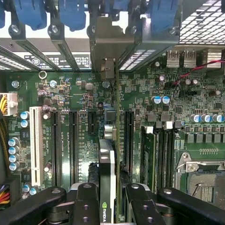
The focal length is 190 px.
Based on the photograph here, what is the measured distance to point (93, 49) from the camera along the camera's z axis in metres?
0.112

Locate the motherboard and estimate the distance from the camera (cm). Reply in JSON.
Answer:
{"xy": [75, 94], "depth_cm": 20.3}

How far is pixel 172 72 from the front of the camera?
209mm

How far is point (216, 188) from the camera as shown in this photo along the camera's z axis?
0.226 m

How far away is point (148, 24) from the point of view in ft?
0.315

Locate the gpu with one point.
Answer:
(108,164)

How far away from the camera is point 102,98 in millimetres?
207

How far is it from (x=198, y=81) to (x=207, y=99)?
23mm

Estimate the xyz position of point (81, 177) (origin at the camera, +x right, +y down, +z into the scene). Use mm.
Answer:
(-36, 75, 210)

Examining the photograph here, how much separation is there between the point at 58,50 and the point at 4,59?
0.052 meters

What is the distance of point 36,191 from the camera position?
0.202 m

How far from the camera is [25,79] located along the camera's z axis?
0.196 metres

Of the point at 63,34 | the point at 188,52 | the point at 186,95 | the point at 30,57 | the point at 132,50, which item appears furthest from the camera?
the point at 186,95

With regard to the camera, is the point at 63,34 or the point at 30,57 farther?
the point at 30,57

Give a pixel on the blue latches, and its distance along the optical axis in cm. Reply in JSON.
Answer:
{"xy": [72, 13], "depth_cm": 8.3}

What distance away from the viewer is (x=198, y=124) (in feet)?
0.719

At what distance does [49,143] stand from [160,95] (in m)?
0.136

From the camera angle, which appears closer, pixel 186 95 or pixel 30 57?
pixel 30 57

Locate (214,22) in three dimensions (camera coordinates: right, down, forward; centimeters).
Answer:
(6.7, -5.9, 12.6)

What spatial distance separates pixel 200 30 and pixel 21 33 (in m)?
0.123
